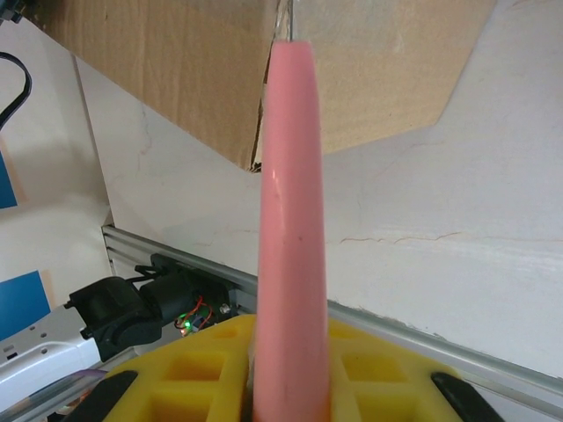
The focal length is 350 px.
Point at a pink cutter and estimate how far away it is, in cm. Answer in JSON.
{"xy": [290, 220], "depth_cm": 6.2}
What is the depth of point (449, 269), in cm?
24.0
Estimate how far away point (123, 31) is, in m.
0.138
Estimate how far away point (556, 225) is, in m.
0.192
